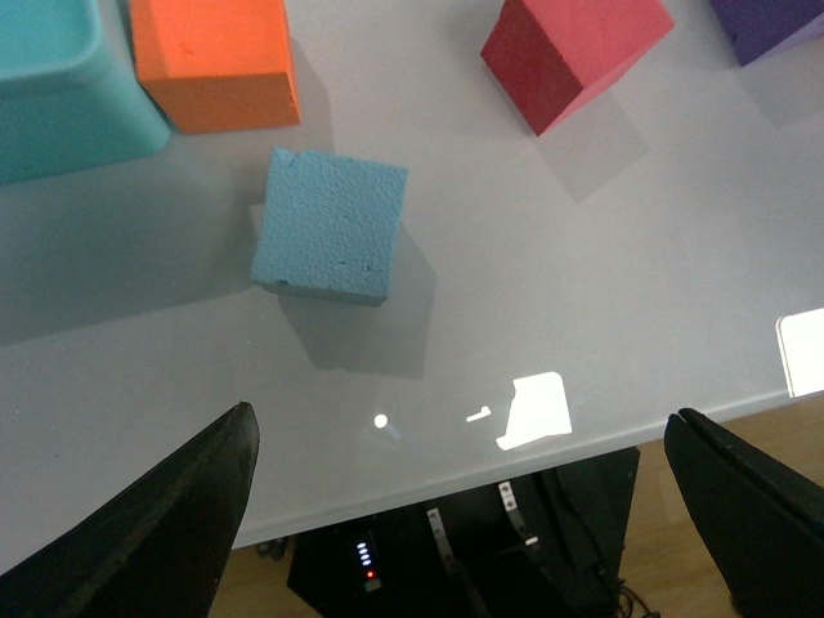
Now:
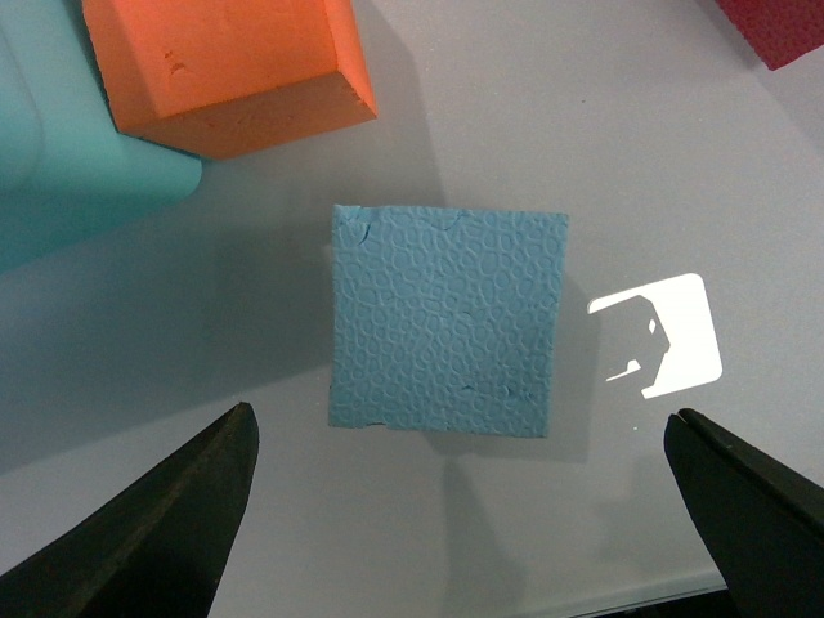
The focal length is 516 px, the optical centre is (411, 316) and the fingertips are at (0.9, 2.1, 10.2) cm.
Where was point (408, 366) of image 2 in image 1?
[306, 246]
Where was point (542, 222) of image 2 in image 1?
[393, 170]
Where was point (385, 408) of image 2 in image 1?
[289, 271]
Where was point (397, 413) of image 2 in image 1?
[296, 275]
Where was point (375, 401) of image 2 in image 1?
[283, 265]
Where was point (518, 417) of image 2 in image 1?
[371, 283]
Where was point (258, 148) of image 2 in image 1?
[212, 129]
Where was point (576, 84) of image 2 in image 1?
[428, 126]
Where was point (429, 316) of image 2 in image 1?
[323, 216]
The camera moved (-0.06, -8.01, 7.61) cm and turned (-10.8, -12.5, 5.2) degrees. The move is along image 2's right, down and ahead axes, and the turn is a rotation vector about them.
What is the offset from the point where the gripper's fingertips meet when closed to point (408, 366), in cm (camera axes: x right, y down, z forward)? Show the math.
In image 1: (306, 246)
Lens distortion: small
Without the rotation = (306, 246) rotated by (10.8, 12.5, -5.2) degrees = (408, 151)
Parallax in y = 151 - 366 = -215 px
Pixels from centre = 151 - 316 = -165 px
Depth = (focal length * move down - pixels from centre * move ahead) / parallax = (516 * (-8.01) - (-165) * 7.61) / (-215) = (-4133.16 - (-1255.65)) / (-215) = -2877.51 / (-215) = 13.4 cm
Right of the camera = (x - centre x) * depth / focal length = (408 - 411) * 13.4 / 516 = -0.1 cm
Down from the camera = (y - centre y) * depth / focal length = (366 - 316) * 13.4 / 516 = 1.3 cm
Offset = (right, down, depth) - fingertips = (-0.1, 1.3, 13.4) - (0.9, 2.1, 10.2) = (-1.0, -0.8, 3.2) cm
Between the fingers? no
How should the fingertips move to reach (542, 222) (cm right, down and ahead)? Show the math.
In image 1: (393, 170)
Lens distortion: small
Without the rotation = (393, 170) rotated by (10.8, 12.5, -5.2) degrees = (491, 52)
Parallax in y = 52 - 222 = -170 px
Pixels from centre = 52 - 316 = -264 px
Depth = (focal length * move down - pixels from centre * move ahead) / parallax = (516 * (-8.01) - (-264) * 7.61) / (-170) = (-4133.16 - (-2009.04)) / (-170) = -2124.12 / (-170) = 12.5 cm
Right of the camera = (x - centre x) * depth / focal length = (542 - 411) * 12.5 / 516 = 3.2 cm
Down from the camera = (y - centre y) * depth / focal length = (222 - 316) * 12.5 / 516 = -2.3 cm
Offset = (right, down, depth) - fingertips = (3.2, -2.3, 12.5) - (0.9, 2.1, 10.2) = (2.3, -4.4, 2.3) cm
Between the fingers? no
